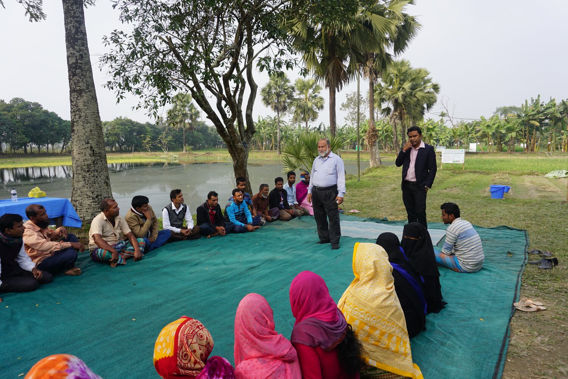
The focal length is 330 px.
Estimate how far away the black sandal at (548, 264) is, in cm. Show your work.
Edge pixels: (539, 263), (558, 263)
Real span ≈ 21.8 cm
Apparent span = 558 − 539 = 19 px
Distance from the camera = focal length × real span / apparent span = 330 × 21.8 / 19 = 378.6 cm
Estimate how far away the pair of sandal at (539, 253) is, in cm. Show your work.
Edge pixels: (527, 251), (551, 254)
Real span ≈ 31.7 cm
Apparent span = √((551 − 527)² + (254 − 251)²) = 24 px
Distance from the camera = focal length × real span / apparent span = 330 × 31.7 / 24 = 435.9 cm
